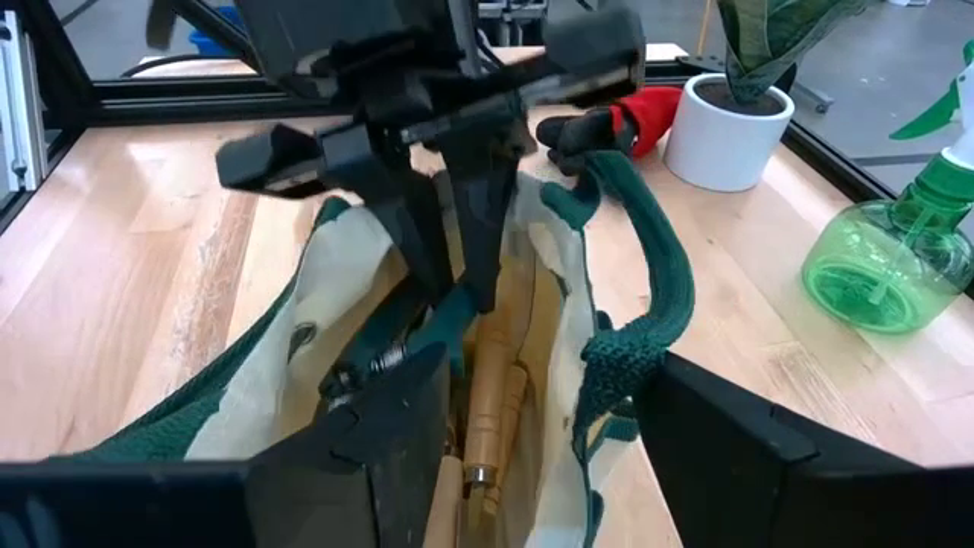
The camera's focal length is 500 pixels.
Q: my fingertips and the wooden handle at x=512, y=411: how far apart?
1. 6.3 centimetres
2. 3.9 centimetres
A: 2
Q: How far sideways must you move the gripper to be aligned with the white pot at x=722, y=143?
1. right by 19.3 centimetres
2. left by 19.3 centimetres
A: 1
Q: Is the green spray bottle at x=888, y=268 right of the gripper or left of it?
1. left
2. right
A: 2
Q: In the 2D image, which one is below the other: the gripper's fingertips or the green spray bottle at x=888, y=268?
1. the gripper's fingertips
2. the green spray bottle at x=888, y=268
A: 1
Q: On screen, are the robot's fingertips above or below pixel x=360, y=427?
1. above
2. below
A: 1
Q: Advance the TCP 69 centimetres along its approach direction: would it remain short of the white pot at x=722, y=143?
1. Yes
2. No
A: 2
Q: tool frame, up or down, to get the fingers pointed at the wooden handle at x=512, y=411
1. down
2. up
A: 1
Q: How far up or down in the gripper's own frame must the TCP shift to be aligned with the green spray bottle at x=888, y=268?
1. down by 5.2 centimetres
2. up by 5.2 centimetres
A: 1
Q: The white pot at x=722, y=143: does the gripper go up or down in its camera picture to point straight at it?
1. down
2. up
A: 2
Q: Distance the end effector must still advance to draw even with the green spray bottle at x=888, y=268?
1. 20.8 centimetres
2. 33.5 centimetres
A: 1
